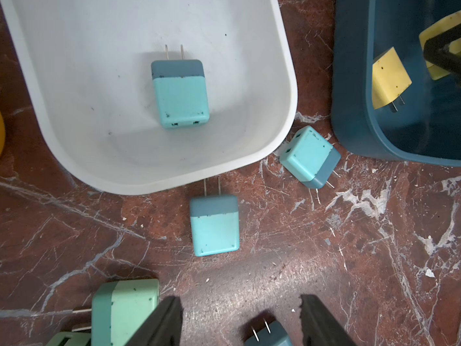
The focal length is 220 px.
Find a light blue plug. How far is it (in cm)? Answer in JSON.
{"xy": [310, 158], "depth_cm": 20.7}
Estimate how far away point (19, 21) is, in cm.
11.8
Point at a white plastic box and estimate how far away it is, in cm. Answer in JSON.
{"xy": [91, 36], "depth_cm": 18.2}
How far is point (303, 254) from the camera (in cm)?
23.5
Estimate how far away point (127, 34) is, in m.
0.189
